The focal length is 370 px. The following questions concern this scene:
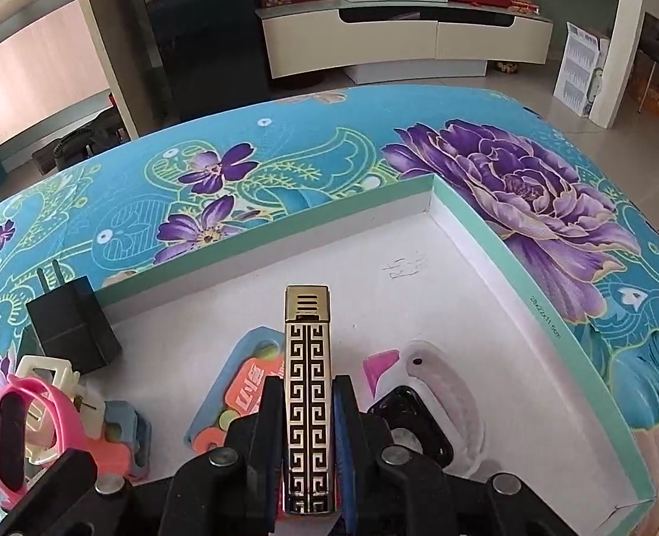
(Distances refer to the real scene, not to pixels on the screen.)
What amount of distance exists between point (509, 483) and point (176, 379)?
0.554ft

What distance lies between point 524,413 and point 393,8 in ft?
4.464

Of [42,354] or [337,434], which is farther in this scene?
[42,354]

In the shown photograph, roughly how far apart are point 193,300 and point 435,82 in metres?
1.483

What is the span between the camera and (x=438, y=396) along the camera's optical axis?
0.133 m

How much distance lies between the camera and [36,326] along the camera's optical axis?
15.3 centimetres

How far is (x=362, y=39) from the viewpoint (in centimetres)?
111.0

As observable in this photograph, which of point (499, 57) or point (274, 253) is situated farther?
point (499, 57)

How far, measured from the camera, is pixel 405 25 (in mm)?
1098

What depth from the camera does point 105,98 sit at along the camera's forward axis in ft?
3.942

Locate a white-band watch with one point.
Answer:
[435,409]

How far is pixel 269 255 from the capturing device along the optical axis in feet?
0.720

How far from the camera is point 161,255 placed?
237mm

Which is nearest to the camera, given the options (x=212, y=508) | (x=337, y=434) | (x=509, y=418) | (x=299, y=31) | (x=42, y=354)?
(x=212, y=508)

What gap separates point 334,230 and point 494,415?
5.56 inches

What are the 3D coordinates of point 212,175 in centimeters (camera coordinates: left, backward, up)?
(9.5, -28.2, 7.7)

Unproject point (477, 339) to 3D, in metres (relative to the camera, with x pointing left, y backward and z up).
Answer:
(-0.080, -0.183, -0.037)

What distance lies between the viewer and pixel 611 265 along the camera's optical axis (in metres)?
0.203
